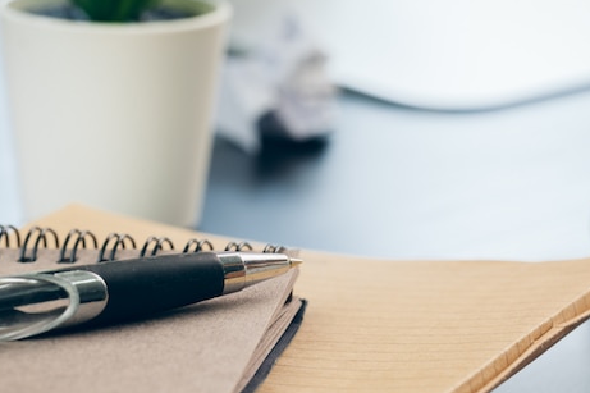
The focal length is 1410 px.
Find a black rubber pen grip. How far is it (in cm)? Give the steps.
Pixel: (158, 284)
Edges: (109, 293), (223, 272)
Size in the image = √((223 − 109)² + (293 − 272)²) = 116 px
Real size ≈ 2.8 cm
Distance = focal length × real size ÷ size in the image = 1410 × 2.8 ÷ 116 = 34.0 cm
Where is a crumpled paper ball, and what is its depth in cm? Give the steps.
Pixel: (277, 91)
Edges: (227, 138), (321, 50)
Size in the image = √((321 − 227)² + (138 − 50)²) = 129 px
Real size ≈ 6.0 cm
Distance = focal length × real size ÷ size in the image = 1410 × 6.0 ÷ 129 = 65.6 cm
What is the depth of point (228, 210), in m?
0.560
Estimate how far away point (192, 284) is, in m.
0.344
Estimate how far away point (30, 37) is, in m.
0.486
